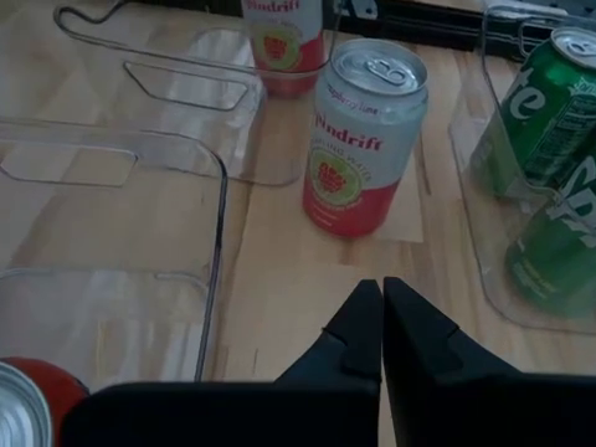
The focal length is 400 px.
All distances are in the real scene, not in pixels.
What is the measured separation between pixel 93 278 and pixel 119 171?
0.308ft

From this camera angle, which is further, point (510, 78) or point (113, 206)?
point (510, 78)

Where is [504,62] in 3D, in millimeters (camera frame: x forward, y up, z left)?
(481, 201, -259)

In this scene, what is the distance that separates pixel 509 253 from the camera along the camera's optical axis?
279 mm

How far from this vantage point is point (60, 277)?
10.30 inches

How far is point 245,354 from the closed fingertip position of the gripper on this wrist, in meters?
0.15

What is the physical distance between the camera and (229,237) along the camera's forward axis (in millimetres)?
289

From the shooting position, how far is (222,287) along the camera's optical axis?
0.869 feet

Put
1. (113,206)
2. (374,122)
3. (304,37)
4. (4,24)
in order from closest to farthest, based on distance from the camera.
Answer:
(374,122), (113,206), (304,37), (4,24)

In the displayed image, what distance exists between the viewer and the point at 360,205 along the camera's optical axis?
0.27 m

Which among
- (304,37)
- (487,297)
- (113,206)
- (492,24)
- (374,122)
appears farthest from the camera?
(492,24)

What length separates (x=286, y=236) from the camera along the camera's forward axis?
0.29m

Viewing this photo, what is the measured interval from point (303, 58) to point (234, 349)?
0.25 m

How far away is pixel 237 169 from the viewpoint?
1.087 ft

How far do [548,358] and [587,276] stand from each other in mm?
62

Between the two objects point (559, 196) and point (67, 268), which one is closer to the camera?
point (559, 196)

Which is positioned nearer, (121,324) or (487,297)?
(121,324)

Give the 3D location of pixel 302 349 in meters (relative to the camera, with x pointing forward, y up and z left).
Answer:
(0.242, -0.075, -0.003)

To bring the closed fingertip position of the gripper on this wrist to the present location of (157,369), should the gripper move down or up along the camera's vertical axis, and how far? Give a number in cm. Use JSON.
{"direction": "down", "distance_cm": 6.2}

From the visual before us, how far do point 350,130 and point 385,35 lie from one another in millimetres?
327

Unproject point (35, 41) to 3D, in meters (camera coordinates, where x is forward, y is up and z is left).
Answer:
(0.418, 0.178, 0.256)

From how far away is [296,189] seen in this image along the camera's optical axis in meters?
0.32

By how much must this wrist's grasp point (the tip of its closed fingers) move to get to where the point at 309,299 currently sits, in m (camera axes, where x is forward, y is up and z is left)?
(0.155, -0.030, 0.012)

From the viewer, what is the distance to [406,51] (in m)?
0.23

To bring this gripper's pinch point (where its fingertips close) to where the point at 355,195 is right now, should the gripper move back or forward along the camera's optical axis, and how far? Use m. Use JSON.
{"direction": "forward", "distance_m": 0.152}

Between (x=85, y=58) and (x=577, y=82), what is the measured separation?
0.42m

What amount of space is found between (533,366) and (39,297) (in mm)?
307
